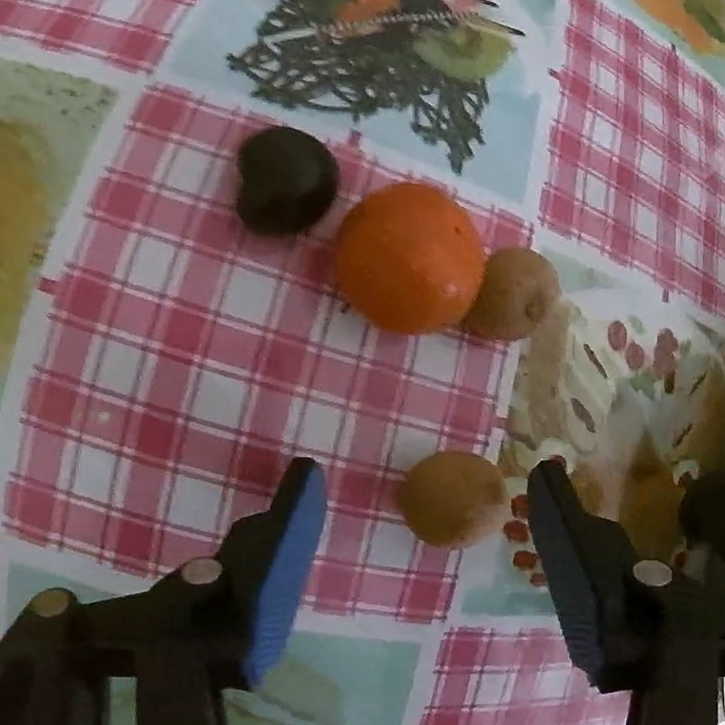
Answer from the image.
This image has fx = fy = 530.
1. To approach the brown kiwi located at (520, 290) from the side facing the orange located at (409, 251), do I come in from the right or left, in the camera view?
Left
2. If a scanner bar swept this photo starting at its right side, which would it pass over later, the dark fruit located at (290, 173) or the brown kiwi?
The dark fruit
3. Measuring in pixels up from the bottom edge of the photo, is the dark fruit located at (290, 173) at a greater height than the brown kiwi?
Yes
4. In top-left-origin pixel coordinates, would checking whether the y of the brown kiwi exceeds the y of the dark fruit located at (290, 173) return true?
Yes
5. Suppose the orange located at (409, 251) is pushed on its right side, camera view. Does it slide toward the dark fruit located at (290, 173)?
Yes
